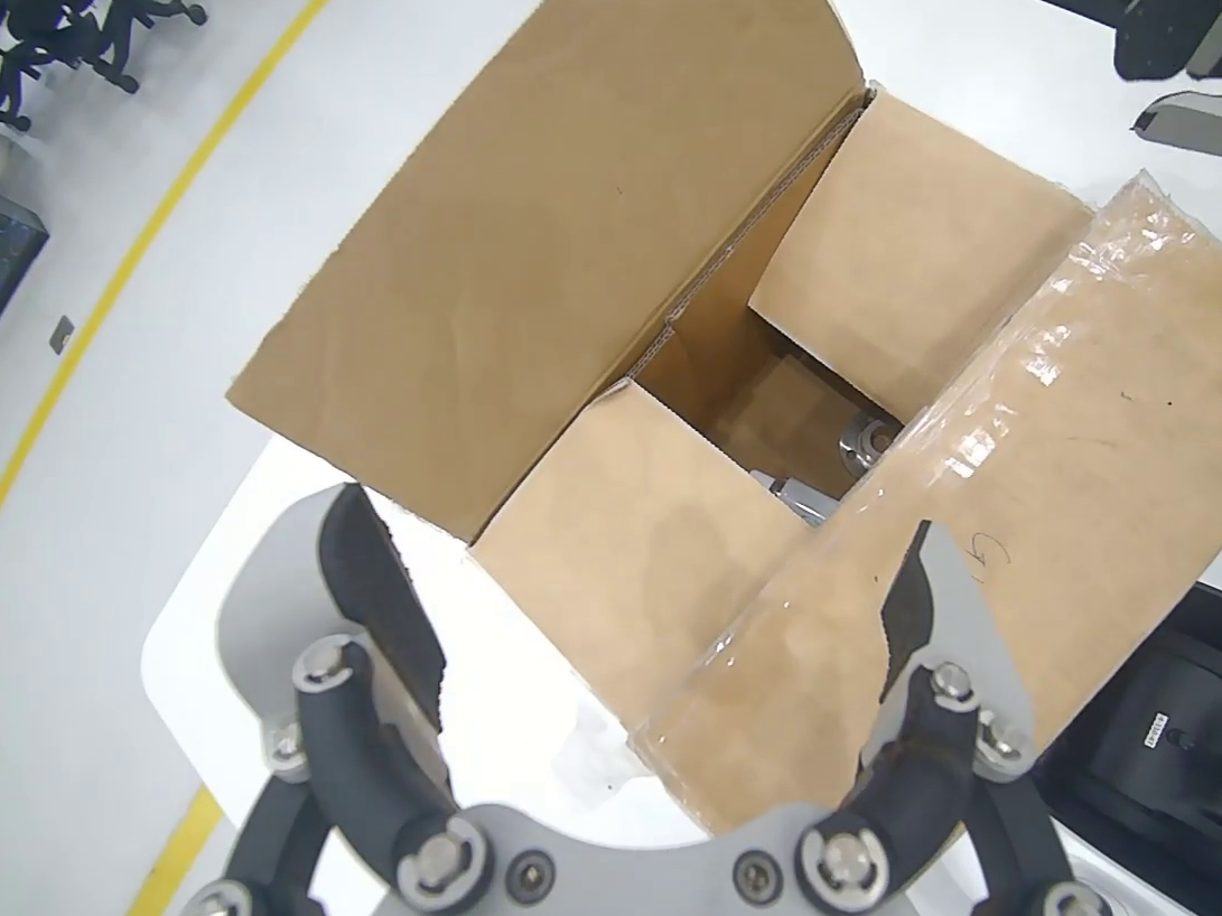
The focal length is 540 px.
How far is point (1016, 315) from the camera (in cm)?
20.8
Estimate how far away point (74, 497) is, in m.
1.52
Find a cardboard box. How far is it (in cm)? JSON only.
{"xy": [535, 237], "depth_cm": 22.8}
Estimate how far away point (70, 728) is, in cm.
139.8
